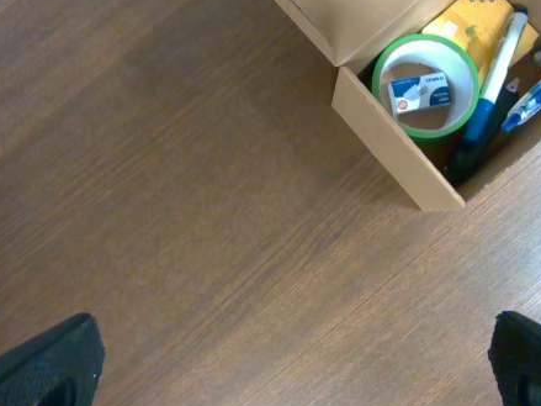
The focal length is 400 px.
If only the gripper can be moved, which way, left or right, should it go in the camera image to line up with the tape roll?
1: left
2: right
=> 2
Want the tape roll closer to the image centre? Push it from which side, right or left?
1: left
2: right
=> 2
